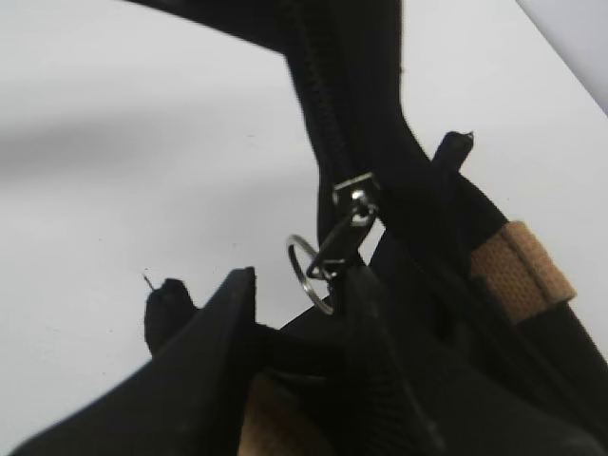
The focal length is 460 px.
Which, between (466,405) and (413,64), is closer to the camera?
(466,405)

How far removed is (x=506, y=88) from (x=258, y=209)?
0.815 ft

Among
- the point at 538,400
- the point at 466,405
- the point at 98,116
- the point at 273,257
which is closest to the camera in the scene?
the point at 466,405

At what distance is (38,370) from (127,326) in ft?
0.186

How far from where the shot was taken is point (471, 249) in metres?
0.154

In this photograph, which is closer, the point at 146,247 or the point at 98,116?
the point at 146,247

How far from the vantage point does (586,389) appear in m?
0.126

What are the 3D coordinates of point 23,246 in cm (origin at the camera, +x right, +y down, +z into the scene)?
(-20.2, 2.5, 33.5)

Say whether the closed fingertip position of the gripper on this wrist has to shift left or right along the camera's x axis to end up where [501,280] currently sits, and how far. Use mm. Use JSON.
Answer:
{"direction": "right", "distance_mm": 63}

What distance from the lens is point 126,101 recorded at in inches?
16.05

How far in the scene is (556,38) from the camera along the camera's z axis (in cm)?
46.4

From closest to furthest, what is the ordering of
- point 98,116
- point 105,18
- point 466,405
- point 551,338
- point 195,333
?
point 466,405 → point 195,333 → point 551,338 → point 98,116 → point 105,18

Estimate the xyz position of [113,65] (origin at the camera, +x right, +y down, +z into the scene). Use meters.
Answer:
(-0.177, -0.134, 0.430)

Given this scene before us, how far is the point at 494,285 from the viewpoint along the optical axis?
5.94 inches

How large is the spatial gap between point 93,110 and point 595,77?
45.0 centimetres

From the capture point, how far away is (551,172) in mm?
371

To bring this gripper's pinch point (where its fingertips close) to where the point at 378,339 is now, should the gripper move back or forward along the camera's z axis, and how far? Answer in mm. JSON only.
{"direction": "back", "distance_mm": 34}

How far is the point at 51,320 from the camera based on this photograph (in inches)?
12.10

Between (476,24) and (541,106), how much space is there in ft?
0.379

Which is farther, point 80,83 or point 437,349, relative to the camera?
point 80,83

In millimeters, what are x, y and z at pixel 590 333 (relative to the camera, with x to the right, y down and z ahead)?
(184, 80, 304)

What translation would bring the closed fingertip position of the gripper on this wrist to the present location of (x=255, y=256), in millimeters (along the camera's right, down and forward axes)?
(-35, 7, 210)

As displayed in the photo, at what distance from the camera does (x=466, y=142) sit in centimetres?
15.1

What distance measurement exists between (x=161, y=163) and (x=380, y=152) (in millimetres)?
304

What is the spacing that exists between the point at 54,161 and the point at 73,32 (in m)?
0.156

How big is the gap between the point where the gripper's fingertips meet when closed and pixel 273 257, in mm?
211

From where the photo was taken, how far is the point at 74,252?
0.333 meters
